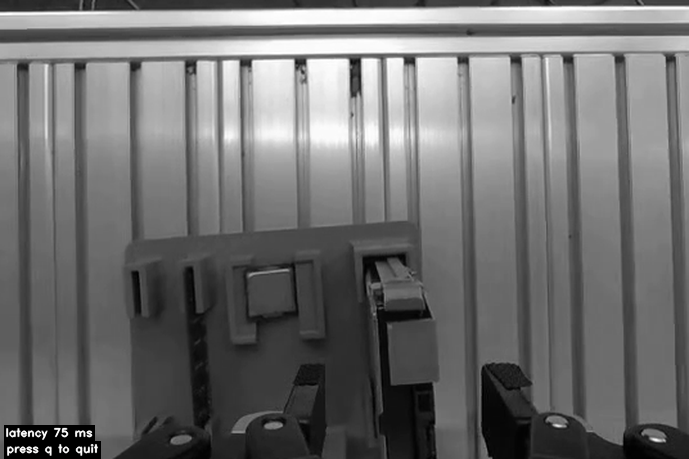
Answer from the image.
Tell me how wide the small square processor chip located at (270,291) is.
Approx. 31 millimeters
